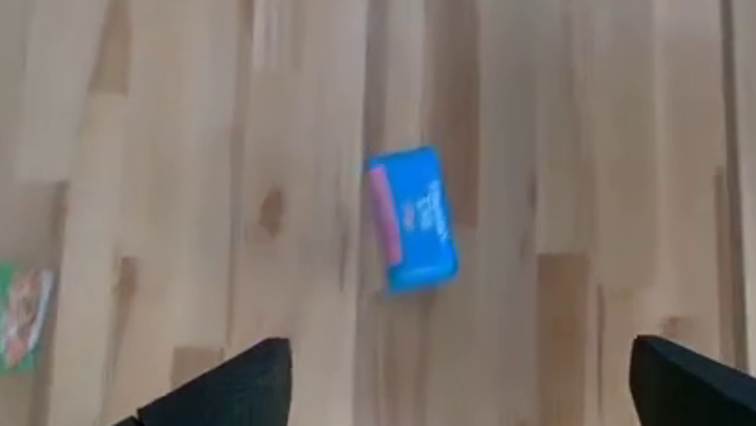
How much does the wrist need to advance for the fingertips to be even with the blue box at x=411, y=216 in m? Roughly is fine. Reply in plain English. 0.21 meters in the pointing direction.
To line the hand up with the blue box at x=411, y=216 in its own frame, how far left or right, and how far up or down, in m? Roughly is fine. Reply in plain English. It's 0.01 meters to the left and 0.04 meters down.
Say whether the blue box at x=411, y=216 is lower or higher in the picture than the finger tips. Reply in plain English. In the picture, the blue box at x=411, y=216 appears higher than the finger tips.
